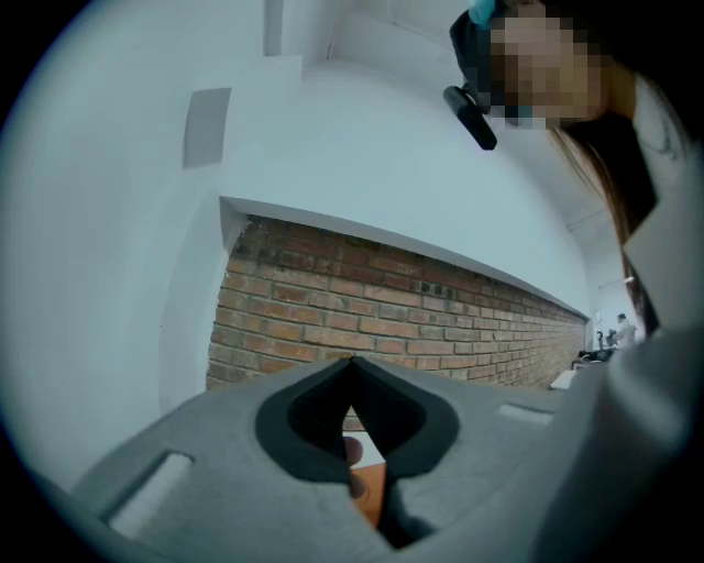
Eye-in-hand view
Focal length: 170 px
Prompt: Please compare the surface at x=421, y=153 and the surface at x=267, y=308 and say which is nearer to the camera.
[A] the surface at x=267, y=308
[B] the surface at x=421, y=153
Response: [A] the surface at x=267, y=308

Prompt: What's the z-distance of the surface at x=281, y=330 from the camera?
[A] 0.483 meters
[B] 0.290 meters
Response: [A] 0.483 meters

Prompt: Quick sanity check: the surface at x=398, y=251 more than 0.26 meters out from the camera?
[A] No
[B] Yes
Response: [B] Yes

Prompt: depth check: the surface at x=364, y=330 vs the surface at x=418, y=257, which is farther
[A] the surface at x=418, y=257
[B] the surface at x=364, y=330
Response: [A] the surface at x=418, y=257

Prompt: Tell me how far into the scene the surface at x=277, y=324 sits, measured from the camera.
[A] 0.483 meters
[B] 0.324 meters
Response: [A] 0.483 meters

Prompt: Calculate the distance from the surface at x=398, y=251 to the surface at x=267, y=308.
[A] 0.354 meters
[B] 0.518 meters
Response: [B] 0.518 meters

